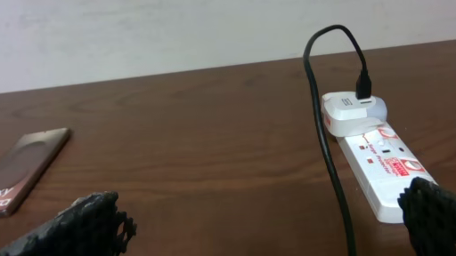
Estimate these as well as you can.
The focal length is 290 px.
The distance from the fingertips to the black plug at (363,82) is 10.9 inches.
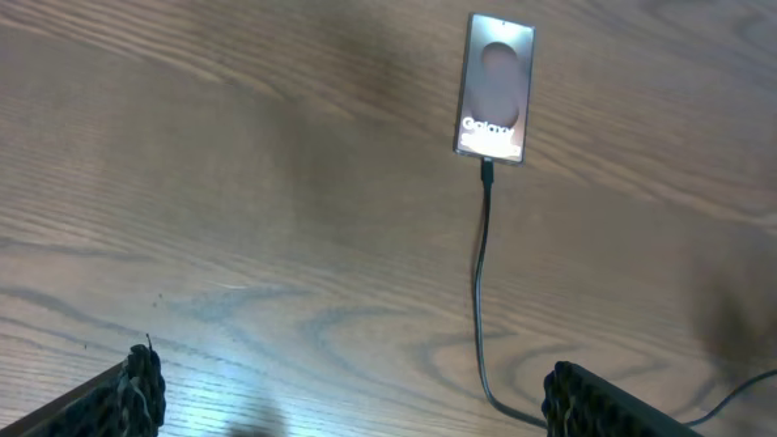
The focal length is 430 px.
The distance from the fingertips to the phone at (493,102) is 16.8 inches.
